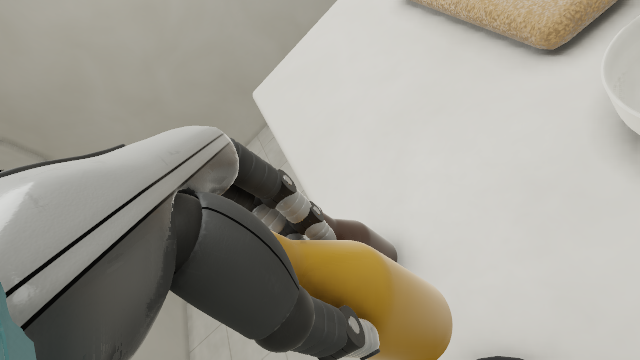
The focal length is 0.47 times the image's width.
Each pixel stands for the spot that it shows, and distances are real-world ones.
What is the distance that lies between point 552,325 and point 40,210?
42.5 centimetres

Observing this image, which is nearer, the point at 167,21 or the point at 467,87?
the point at 467,87

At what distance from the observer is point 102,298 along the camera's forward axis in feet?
0.178

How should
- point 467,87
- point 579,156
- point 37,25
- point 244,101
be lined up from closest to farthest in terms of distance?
point 579,156
point 467,87
point 37,25
point 244,101

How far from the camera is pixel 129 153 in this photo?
8.3 cm

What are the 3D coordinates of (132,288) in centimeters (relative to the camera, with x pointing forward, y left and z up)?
(6.0, 3.6, -2.1)

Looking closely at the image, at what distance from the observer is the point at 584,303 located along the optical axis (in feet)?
1.049

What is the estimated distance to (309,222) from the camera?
174 millimetres

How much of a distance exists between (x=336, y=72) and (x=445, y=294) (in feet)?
1.948

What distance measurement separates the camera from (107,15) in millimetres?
1675

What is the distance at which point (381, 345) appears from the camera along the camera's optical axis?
0.163 m

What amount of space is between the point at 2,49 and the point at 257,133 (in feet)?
4.706

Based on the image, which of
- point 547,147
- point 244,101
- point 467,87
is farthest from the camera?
point 244,101

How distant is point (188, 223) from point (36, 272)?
0.033 m

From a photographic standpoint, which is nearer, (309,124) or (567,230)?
(567,230)

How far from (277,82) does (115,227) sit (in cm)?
98.1

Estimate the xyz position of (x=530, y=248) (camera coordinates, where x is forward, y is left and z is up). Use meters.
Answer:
(0.370, -0.249, -0.081)

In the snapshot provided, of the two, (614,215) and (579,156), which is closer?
(614,215)

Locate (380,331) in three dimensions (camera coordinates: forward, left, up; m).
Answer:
(0.156, -0.030, -0.075)

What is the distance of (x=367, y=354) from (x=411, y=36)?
2.283 ft

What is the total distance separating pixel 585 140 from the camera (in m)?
0.387

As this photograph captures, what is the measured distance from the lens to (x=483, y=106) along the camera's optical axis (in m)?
0.496

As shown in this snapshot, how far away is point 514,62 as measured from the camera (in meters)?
0.498
